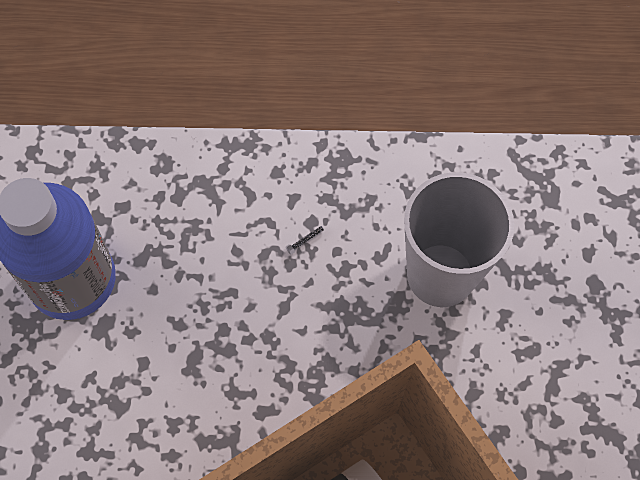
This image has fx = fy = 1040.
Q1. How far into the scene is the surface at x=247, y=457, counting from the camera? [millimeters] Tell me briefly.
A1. 531 mm or so.

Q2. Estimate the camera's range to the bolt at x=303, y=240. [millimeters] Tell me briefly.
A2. Around 702 mm.

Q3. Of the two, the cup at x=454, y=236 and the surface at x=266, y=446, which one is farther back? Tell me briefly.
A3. The cup at x=454, y=236 is the more distant one.

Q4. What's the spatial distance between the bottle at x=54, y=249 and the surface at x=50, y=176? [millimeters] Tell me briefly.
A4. I'd say 138 mm.

